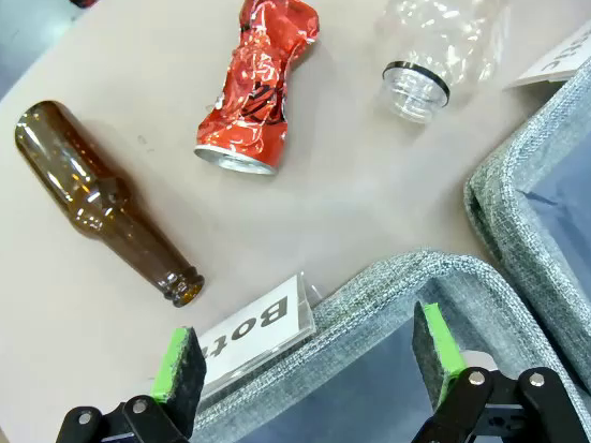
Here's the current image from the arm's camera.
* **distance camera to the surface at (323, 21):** 0.266 metres.
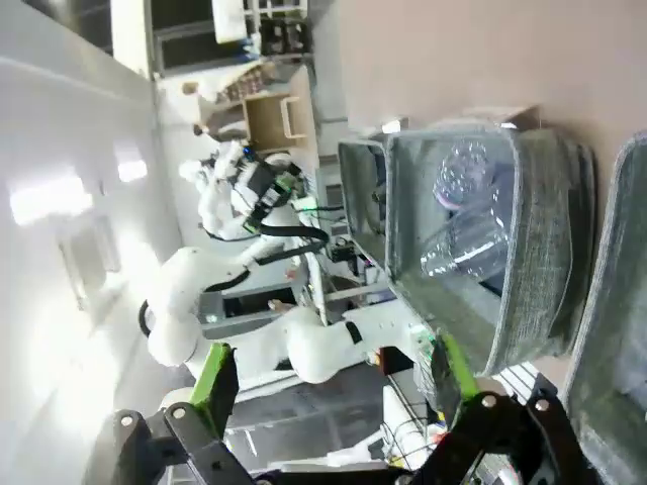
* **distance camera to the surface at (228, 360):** 0.129 metres.
